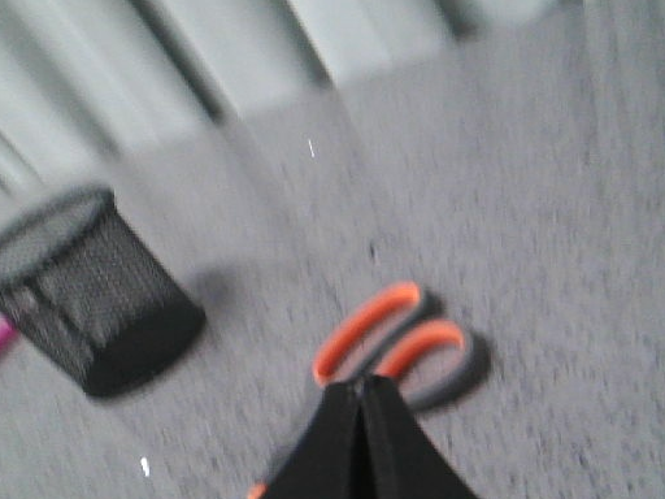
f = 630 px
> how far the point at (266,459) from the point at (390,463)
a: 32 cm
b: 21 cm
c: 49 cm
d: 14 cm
b
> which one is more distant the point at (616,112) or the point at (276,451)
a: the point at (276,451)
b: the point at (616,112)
b
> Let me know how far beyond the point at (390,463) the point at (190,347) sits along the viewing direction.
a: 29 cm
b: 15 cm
a
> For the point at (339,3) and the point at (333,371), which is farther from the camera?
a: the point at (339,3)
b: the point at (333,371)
a
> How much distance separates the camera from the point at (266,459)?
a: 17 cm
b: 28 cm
b
